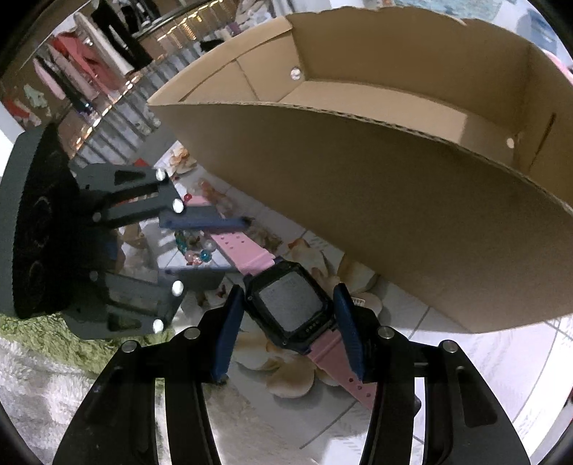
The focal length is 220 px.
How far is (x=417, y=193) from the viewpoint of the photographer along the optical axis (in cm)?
6.1

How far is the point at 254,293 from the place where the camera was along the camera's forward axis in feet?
0.39

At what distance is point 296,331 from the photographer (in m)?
0.11

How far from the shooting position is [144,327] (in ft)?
0.39

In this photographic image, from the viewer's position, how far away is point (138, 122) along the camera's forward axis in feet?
6.39

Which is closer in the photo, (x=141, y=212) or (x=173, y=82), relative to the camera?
(x=141, y=212)

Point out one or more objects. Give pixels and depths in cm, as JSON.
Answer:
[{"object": "watch", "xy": [291, 306], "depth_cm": 11.7}]

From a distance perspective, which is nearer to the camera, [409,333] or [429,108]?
[409,333]

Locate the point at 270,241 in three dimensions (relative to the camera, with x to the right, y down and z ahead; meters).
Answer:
(-0.014, 0.007, 0.194)

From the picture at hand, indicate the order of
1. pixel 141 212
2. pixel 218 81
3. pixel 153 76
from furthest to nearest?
pixel 153 76
pixel 218 81
pixel 141 212

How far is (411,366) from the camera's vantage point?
0.06 m

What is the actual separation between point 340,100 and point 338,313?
258 mm

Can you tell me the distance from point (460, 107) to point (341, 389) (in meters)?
0.31

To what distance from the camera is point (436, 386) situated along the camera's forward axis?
0.05m

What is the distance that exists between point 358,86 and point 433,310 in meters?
0.28

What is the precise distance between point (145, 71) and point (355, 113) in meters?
2.74

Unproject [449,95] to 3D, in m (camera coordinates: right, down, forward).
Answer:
(0.188, -0.162, 0.169)

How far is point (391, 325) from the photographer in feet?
0.42
